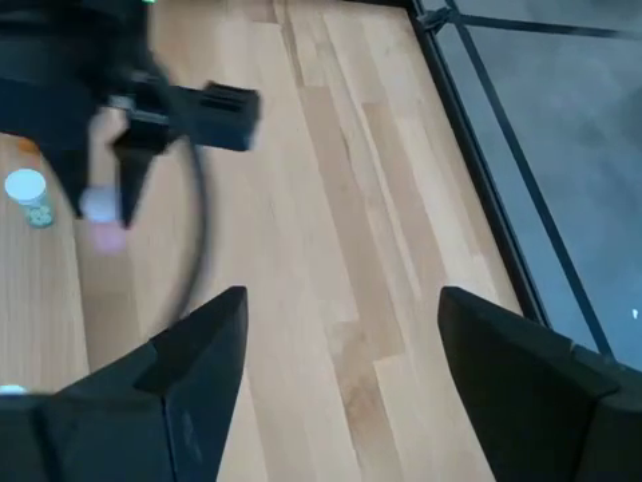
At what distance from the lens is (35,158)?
0.381 metres

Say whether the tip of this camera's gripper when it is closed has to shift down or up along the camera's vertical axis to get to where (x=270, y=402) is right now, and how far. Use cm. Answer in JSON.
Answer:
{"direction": "down", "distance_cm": 14.3}

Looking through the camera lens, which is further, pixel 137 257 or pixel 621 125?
pixel 621 125

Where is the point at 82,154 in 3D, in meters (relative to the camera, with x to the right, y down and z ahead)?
(-0.144, -0.052, 0.251)

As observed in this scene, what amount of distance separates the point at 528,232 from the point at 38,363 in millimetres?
2027

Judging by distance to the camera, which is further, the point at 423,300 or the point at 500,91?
the point at 500,91

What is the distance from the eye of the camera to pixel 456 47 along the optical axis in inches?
89.47

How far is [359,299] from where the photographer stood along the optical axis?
50.8cm

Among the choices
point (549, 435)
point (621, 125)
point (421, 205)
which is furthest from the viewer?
point (621, 125)

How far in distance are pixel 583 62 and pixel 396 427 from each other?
2931 millimetres

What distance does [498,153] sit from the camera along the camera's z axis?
2.095 meters

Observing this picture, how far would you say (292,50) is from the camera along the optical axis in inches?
23.79

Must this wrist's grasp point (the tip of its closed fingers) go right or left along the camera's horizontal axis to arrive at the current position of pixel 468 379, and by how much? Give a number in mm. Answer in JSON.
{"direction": "right", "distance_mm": 26}

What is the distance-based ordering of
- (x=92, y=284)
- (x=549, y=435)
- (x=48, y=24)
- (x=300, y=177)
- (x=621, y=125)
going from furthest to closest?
1. (x=621, y=125)
2. (x=300, y=177)
3. (x=92, y=284)
4. (x=48, y=24)
5. (x=549, y=435)

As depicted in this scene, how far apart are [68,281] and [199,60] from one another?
0.327 m

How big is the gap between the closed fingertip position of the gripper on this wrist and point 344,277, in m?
0.402

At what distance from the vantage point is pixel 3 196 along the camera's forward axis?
0.358 m

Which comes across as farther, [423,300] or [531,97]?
[531,97]

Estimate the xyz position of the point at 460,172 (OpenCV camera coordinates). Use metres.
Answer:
(0.204, -0.101, 0.646)

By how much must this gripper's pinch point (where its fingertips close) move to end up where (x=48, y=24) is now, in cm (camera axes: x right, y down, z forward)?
(-11.6, -10.6, 5.9)

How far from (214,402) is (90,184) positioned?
236mm

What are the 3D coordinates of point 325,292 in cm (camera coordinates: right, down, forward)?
(0.4, 5.8, 49.5)

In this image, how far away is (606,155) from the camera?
7.926 feet

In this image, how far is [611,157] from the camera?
242.6 cm

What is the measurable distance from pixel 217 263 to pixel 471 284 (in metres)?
0.333

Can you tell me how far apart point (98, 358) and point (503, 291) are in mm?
499

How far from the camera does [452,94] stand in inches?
26.68
